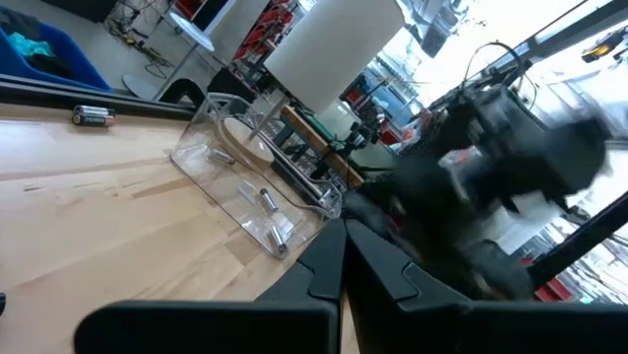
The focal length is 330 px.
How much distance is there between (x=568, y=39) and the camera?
2.325 metres

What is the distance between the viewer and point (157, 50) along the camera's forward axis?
403.9 centimetres

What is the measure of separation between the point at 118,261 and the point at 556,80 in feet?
14.020

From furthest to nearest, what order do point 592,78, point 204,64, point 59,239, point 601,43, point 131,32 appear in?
point 204,64 > point 131,32 > point 592,78 > point 601,43 > point 59,239

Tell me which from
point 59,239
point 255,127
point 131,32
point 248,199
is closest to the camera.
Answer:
point 59,239

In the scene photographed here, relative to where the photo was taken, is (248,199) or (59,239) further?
(248,199)

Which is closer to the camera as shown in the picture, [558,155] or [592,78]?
[558,155]

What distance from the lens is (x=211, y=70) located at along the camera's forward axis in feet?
14.960

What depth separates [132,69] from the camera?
3236 millimetres

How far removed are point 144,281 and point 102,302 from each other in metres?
0.042

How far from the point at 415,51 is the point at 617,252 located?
10.977ft

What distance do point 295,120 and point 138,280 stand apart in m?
1.756

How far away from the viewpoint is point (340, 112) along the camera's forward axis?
6.661ft

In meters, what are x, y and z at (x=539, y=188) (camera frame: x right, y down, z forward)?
(0.177, 0.009, 0.254)

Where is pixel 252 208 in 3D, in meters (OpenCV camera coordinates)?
(-0.101, 0.052, 0.546)

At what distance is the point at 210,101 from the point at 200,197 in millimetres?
132

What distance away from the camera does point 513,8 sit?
333.1cm

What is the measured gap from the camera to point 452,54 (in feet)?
14.009

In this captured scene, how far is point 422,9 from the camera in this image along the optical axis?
4.190 metres

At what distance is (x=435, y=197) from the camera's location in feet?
0.910

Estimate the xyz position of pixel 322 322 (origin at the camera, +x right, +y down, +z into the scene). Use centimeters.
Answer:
(0.1, 1.5, 3.5)

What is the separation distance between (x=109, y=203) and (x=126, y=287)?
0.320ft

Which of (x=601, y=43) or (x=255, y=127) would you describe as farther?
(x=601, y=43)
